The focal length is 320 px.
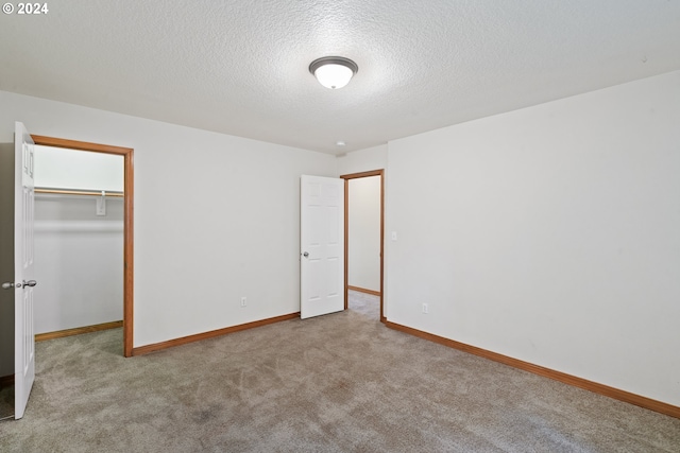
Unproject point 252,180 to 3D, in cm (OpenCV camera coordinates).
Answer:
(-114, -60, 415)

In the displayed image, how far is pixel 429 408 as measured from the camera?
2.33m

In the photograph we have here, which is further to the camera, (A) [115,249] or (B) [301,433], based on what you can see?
(A) [115,249]

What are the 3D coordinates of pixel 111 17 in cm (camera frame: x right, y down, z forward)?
(-121, -111, 168)

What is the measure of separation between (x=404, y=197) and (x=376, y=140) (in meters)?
0.84

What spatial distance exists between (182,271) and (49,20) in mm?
2477

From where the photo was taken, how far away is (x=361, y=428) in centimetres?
211

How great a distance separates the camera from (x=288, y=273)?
4520 millimetres

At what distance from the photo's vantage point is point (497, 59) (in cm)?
211

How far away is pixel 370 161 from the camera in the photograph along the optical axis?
4590mm

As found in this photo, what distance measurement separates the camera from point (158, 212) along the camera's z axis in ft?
11.2

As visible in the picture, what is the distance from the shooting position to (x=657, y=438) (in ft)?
6.60

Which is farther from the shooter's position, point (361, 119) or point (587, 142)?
point (361, 119)

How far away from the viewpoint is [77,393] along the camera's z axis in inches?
99.3

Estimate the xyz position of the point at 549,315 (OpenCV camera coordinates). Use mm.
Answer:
(1867, 794, 2830)

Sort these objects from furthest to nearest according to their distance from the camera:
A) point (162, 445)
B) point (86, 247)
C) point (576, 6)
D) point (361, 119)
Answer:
point (86, 247) → point (361, 119) → point (162, 445) → point (576, 6)

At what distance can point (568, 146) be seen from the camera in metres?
2.71

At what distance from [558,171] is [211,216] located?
3.60 metres

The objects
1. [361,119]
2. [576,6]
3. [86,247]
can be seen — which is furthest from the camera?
[86,247]

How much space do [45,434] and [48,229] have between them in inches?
104

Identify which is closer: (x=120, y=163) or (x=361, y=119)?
(x=361, y=119)

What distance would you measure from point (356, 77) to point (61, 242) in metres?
3.98

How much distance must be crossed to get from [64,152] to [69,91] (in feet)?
5.39
